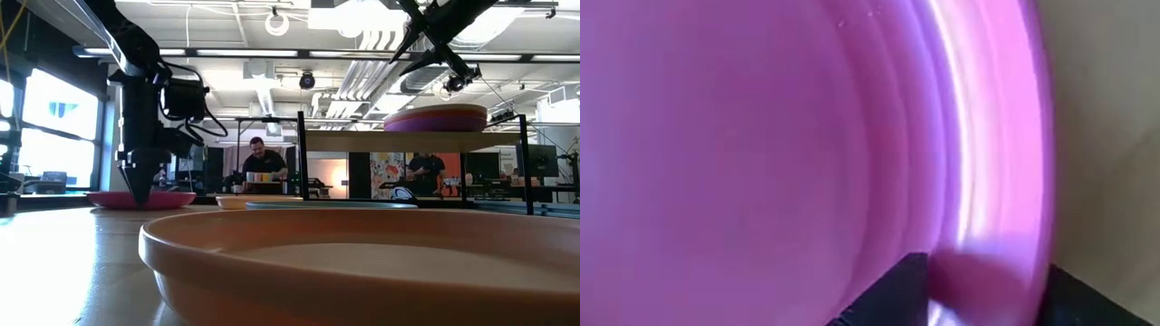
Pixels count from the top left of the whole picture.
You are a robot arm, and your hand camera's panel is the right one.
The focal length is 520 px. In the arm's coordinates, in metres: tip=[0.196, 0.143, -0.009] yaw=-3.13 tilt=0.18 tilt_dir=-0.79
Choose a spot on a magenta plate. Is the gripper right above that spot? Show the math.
Magenta plate: at (705, 136)
Spot straight below the gripper: (979, 278)
Gap right in the image ≈ -0.059 m
Gap up in the image ≈ 0.030 m
Image right, in the arm's axes = (cos(yaw), sin(yaw)) = (cos(-3.13), sin(-3.13)) = (-1.000, -0.012)
Image up, in the arm's axes = (-sin(yaw), cos(yaw)) = (0.012, -1.000)
Move = gap right × image right + gap up × image up = -0.059 × (-1.000, -0.012) + 0.030 × (0.012, -1.000) = (0.059, -0.029) m
Target = tip + move = (0.196, 0.143) + (0.059, -0.029) = (0.255, 0.114) m
Length of the move = √(0.059² + (-0.029)²) = 0.066 m
Lined up (within 0.02 m)? 0.066 ≥ 0.02, so no
